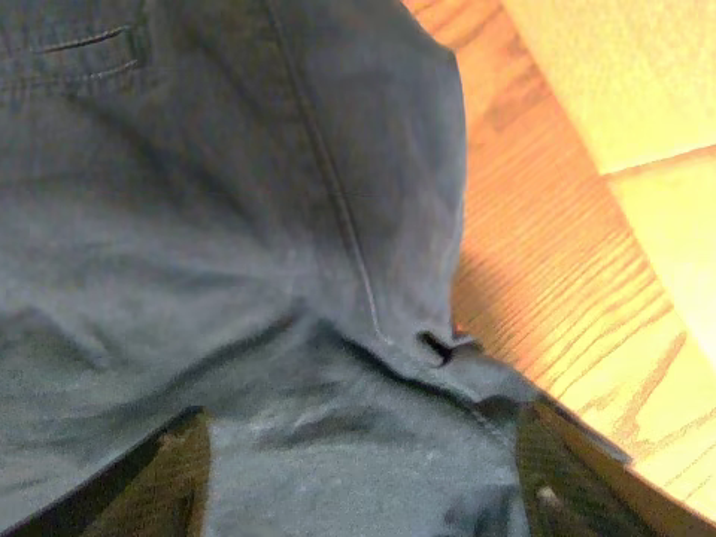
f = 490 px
> What's the lateral misalignment of the navy garment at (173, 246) relative to the jaws? [cm]
left 6.7 centimetres
> Camera-to-navy garment range? [cm]
about 17.3 centimetres
> Up or down, and how much, to bring the fingers in line with the navy garment in the wrist camera picture? [cm]
up 0.6 centimetres
